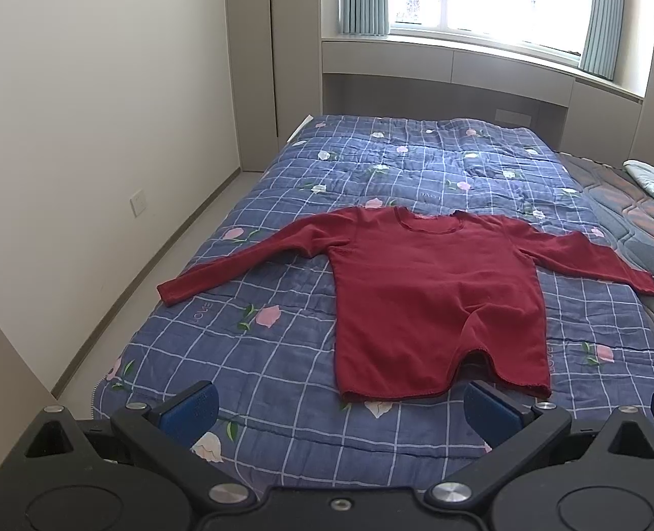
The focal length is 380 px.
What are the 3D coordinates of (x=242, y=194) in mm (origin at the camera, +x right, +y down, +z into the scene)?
(-496, -417, 2170)

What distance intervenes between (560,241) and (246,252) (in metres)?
0.691

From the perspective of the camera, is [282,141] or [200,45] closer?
[200,45]

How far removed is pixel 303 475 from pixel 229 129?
6.872 ft

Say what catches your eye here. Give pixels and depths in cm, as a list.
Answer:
- quilt [244,363]: 54.9 cm

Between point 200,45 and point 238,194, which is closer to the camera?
point 200,45

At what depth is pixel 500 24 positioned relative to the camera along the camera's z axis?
1.945 metres

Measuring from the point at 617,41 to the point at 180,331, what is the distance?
274.4 cm

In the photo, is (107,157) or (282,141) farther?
(282,141)

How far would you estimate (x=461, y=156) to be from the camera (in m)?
1.208

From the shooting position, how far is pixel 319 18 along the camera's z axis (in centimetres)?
169.9

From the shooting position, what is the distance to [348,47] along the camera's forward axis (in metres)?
1.778

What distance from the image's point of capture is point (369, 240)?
799mm

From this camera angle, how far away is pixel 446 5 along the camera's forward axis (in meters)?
1.974

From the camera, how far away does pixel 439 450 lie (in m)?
0.424

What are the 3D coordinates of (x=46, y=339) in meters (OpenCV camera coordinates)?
(-0.988, 0.237, 1.047)

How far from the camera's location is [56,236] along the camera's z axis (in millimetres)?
1064

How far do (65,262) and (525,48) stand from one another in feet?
8.968
